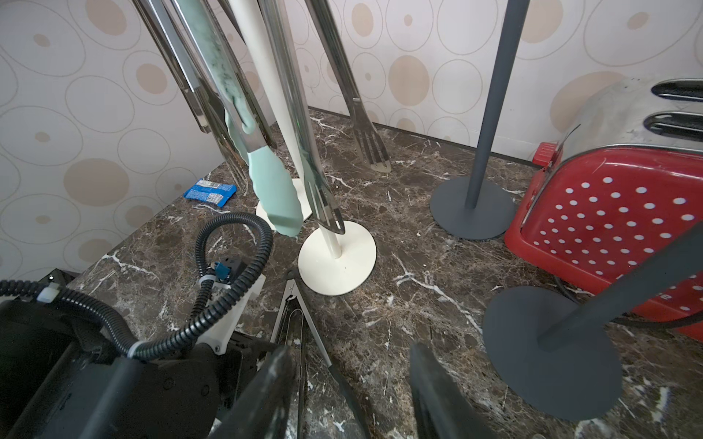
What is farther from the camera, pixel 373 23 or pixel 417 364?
pixel 373 23

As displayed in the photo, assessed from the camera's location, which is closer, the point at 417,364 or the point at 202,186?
the point at 417,364

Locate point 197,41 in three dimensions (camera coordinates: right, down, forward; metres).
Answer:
(-0.105, -0.113, 0.168)

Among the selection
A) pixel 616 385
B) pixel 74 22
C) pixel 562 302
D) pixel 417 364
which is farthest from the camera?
pixel 74 22

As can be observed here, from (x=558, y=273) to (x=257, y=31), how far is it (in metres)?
0.43

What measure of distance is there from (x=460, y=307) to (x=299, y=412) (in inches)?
9.71

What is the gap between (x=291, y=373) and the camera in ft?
0.31

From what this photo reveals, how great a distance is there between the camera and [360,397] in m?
0.30

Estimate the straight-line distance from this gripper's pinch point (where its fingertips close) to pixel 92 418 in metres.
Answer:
0.14

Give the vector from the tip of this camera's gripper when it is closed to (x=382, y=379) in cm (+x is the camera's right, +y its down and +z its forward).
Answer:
(4.1, 14.0, 21.6)

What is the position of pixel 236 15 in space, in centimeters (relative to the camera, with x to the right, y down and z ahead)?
(-8.3, -13.7, 17.9)

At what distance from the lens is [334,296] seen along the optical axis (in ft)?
1.28

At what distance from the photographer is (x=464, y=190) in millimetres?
467

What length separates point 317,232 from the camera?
0.47 meters

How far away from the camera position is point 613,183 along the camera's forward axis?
0.23 meters

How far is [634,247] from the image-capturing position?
0.834 ft

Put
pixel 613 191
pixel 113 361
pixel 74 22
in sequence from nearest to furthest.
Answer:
pixel 113 361 < pixel 613 191 < pixel 74 22

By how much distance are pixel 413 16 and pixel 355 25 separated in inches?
5.64

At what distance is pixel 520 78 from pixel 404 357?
0.48 meters

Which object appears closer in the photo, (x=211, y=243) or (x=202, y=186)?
(x=211, y=243)

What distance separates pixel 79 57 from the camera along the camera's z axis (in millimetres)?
469

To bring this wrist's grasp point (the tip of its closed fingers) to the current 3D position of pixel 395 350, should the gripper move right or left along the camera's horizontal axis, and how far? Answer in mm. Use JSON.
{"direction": "right", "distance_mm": 61}

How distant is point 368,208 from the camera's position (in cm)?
48.7

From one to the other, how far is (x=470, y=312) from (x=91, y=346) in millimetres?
383

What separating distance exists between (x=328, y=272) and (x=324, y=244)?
5.4 centimetres

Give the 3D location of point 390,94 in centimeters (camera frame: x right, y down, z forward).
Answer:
(10.3, -28.9, 62.0)

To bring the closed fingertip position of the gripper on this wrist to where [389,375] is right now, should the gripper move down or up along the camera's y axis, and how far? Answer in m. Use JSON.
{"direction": "down", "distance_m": 0.137}
